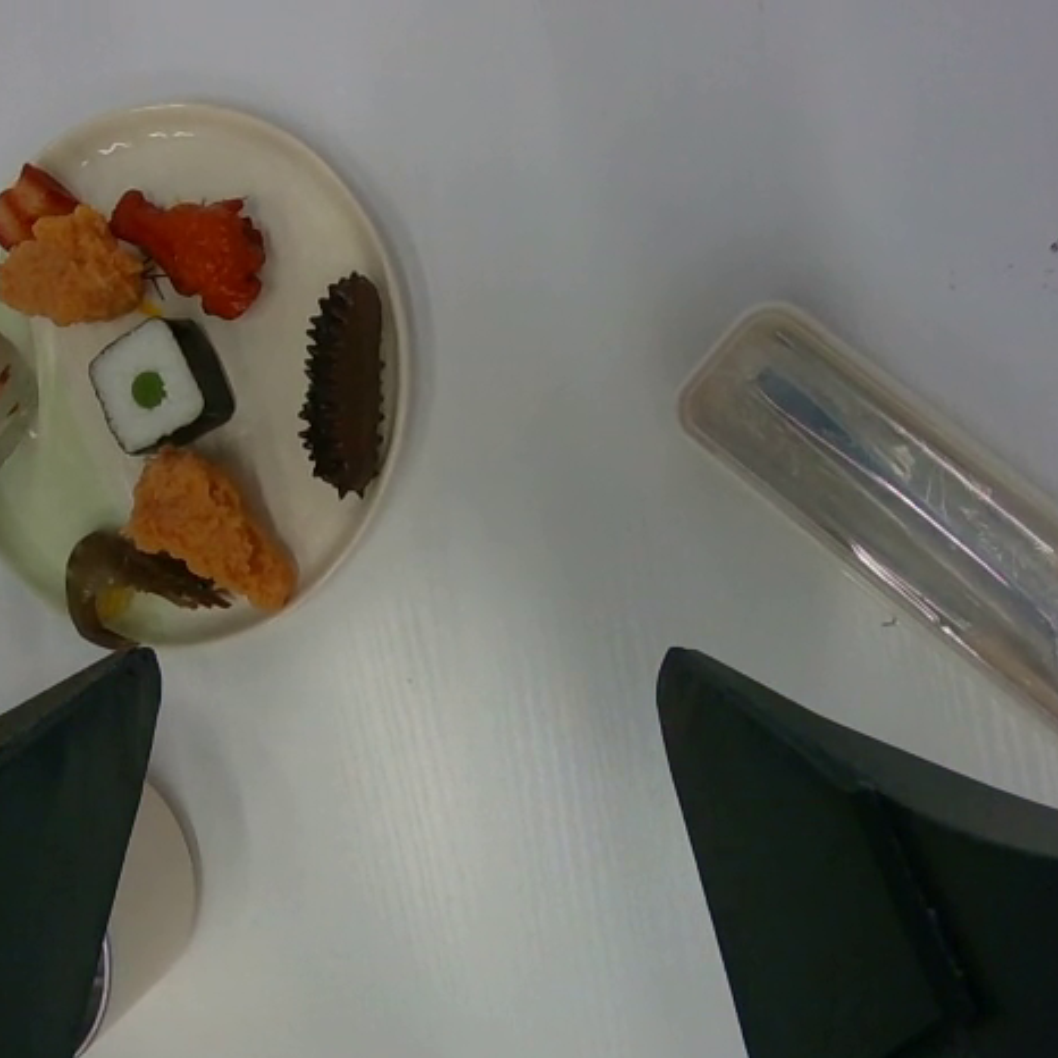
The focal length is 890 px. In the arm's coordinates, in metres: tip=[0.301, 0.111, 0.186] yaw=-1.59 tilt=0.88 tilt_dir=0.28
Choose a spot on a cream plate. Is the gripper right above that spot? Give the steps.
Cream plate: at (66, 486)
Spot straight below the gripper: (577, 587)
Error right in the image: about -0.209 m
Error up in the image: about 0.040 m
Image right, in the arm's axes = (cos(yaw), sin(yaw)) = (cos(-1.59), sin(-1.59)) = (-0.019, -1.000)
Image up, in the arm's axes = (-sin(yaw), cos(yaw)) = (1.000, -0.019)
Move = error right * image right + error up * image up = -0.209 * (-0.019, -1.000) + 0.040 * (1.000, -0.019) = (0.044, 0.208) m
New position = tip + move = (0.301, 0.111) + (0.044, 0.208) = (0.345, 0.319) m
Length of the move = sqrt(0.044^2 + 0.208^2) = 0.213 m
Lined up (within 0.02 m)? 0.213 >= 0.02, so no
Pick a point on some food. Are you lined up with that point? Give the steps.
Food: at (207, 248)
Spot straight below the gripper: (577, 587)
Error right in the image: about -0.122 m
Error up in the image: about 0.121 m
Image right, in the arm's axes = (cos(yaw), sin(yaw)) = (cos(-1.59), sin(-1.59)) = (-0.019, -1.000)
Image up, in the arm's axes = (-sin(yaw), cos(yaw)) = (1.000, -0.019)
Move = error right * image right + error up * image up = -0.122 * (-0.019, -1.000) + 0.121 * (1.000, -0.019) = (0.123, 0.120) m
New position = tip + move = (0.301, 0.111) + (0.123, 0.120) = (0.424, 0.231) m
Length of the move = sqrt(0.123^2 + 0.120^2) = 0.172 m
Lined up (within 0.02 m)? 0.172 >= 0.02, so no
